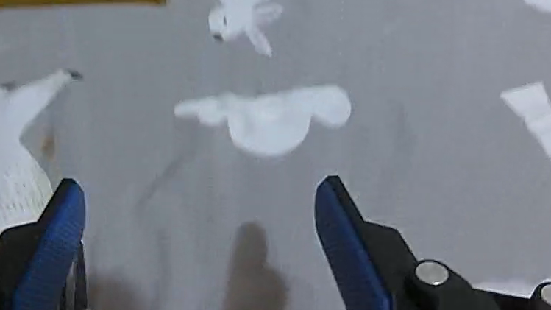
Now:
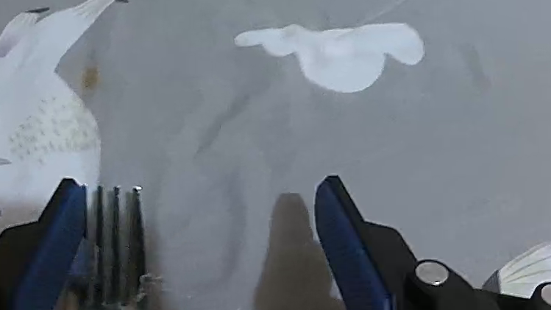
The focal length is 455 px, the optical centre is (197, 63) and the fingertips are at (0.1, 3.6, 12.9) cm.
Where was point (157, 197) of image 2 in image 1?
[99, 249]
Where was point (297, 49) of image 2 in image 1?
[229, 117]
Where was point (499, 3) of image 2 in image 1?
[437, 56]
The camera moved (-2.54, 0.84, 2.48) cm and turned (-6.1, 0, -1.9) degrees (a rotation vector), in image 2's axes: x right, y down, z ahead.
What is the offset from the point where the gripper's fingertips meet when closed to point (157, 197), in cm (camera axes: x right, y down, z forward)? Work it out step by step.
In image 1: (99, 249)
Lens distortion: too large to triangulate
Depth by eye ≈ 13.5 cm
Right of the camera = (x - centre x) · depth / focal length = (157 - 197) · 13.5 / 455 = -1.2 cm
Down from the camera = (y - centre y) · depth / focal length = (197 - 63) · 13.5 / 455 = 4.0 cm
From the fingertips = (right, down, depth) - fingertips = (-1.2, 4.0, 13.5) - (0.1, 3.6, 12.9) = (-1.3, 0.4, 0.6) cm
If I closed now, would that point be between the fingertips? yes
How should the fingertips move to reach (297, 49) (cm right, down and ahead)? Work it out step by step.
In image 1: (229, 117)
Lens distortion: small
With the camera's turn undone = (229, 117) rotated by (6.1, 0, 1.9) degrees = (228, 69)
Shift in x = 228 - 297 = -69 px
Pixels from centre = 228 - 197 = 31 px
Depth = (focal length · move right - pixels from centre · move ahead) / shift = (455 · (-2.54) - 31 · 2.48) / (-69) = (-1155.7 - 76.88) / (-69) = -1232.58 / (-69) = 17.9 cm
Right of the camera = (x - centre x) · depth / focal length = (297 - 197) · 17.9 / 455 = 3.9 cm
Down from the camera = (y - centre y) · depth / focal length = (49 - 63) · 17.9 / 455 = -0.6 cm
From the fingertips = (right, down, depth) - fingertips = (3.9, -0.6, 17.9) - (0.1, 3.6, 12.9) = (3.8, -4.2, 5.0) cm
If I closed now, would that point be between the fingertips? no
